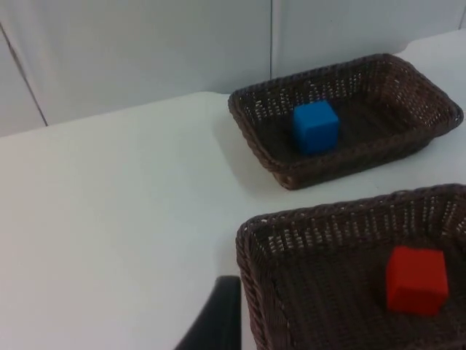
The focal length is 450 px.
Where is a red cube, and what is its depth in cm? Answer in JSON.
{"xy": [415, 280], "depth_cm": 44.3}
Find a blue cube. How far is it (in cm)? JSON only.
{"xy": [314, 126], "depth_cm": 60.4}
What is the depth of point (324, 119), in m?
0.609
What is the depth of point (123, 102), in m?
0.753
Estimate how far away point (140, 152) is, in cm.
68.8
